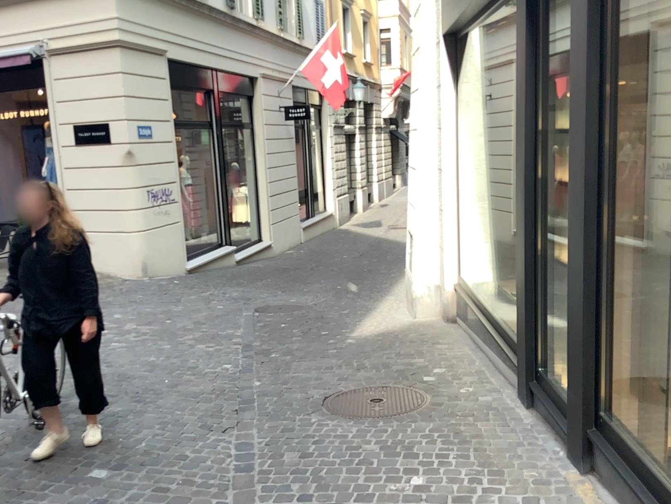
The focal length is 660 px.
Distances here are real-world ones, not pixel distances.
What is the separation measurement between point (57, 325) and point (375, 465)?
1.96 metres

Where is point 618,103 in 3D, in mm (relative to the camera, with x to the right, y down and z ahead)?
(1286, -674, 3017)

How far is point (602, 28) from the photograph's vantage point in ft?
9.51

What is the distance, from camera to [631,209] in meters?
3.13

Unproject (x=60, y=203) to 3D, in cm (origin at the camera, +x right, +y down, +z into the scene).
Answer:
(-160, -28, 380)

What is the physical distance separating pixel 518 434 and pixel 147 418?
7.86 feet

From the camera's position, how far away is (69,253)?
376cm

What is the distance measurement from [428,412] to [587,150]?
206 centimetres

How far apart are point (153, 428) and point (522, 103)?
3.08 m

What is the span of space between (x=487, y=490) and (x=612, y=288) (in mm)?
1113

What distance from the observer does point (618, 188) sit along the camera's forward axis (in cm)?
307

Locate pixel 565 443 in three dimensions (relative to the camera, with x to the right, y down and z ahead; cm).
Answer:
(118, 98, 340)

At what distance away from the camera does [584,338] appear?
3.13 metres

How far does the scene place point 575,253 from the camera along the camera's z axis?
3073 mm

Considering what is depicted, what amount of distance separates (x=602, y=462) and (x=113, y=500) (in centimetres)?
236

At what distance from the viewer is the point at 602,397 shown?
3157 millimetres

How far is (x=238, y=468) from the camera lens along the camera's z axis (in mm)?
3609

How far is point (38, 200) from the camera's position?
3.76 m
